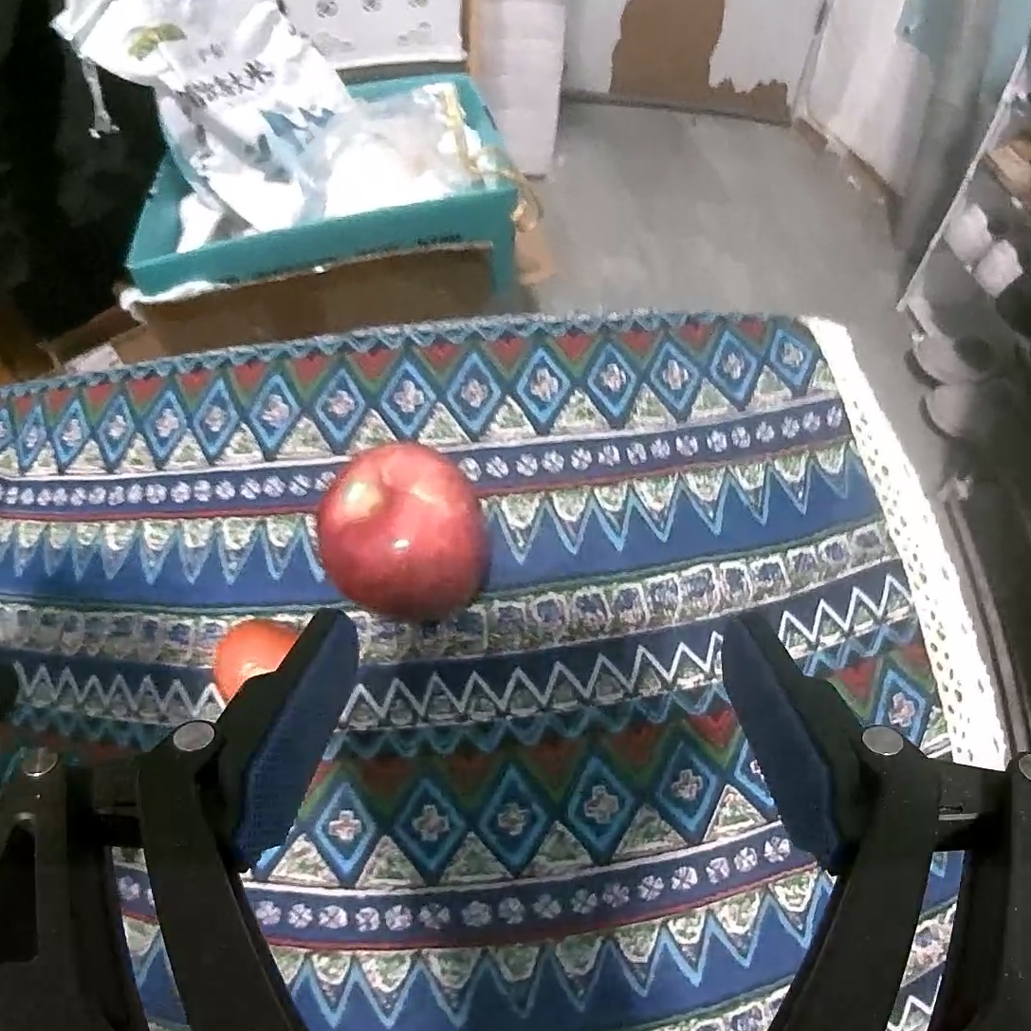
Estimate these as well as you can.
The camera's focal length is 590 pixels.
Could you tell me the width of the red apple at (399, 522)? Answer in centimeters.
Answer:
Side to side, the width of the red apple at (399, 522) is about 6.6 centimeters.
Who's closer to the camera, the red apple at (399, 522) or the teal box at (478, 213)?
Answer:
In this photo, of the red apple at (399, 522) and the teal box at (478, 213), the one closer to the camera is the red apple.
